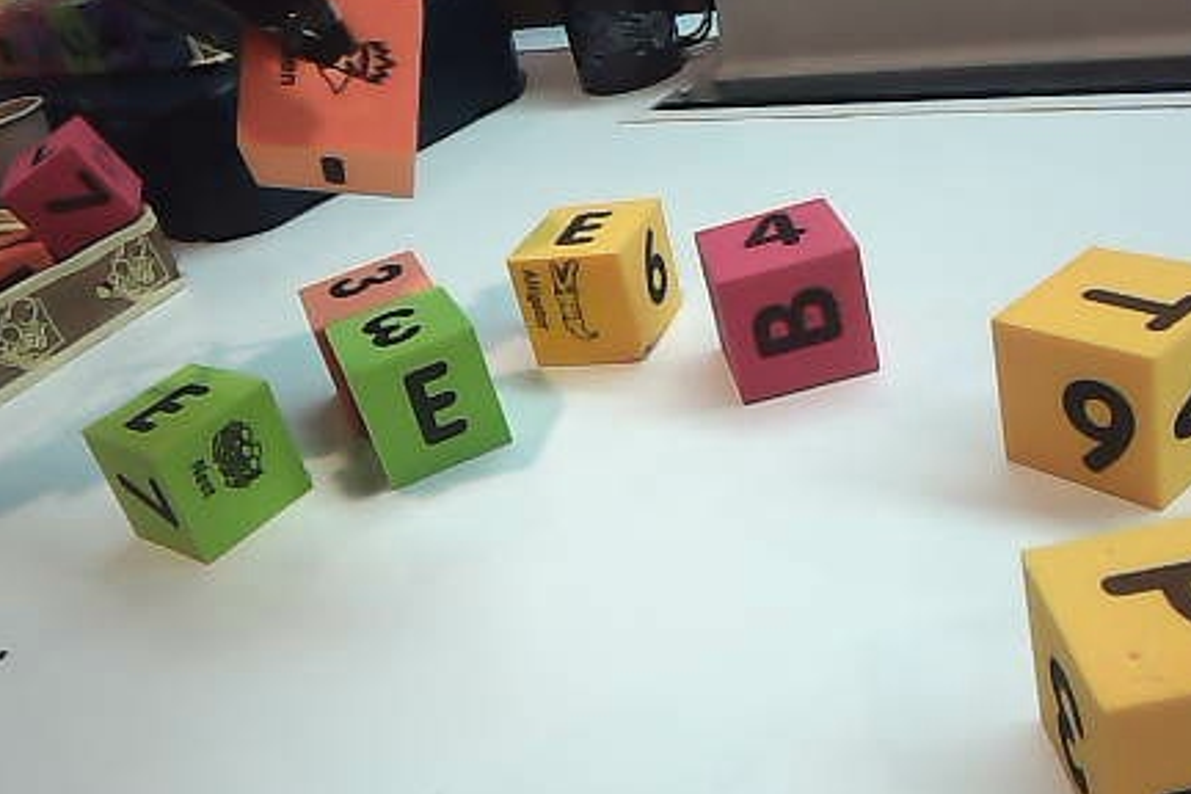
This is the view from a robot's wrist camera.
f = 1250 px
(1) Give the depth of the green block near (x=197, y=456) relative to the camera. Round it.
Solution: 44 centimeters
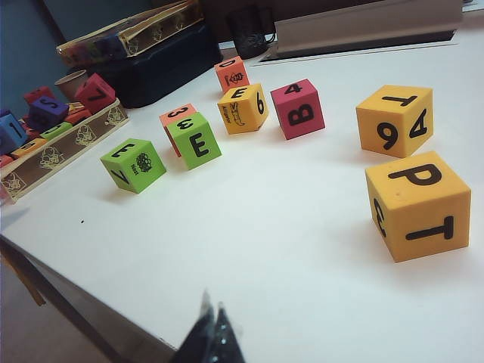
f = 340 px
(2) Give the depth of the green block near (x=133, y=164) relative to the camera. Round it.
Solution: 43 centimeters
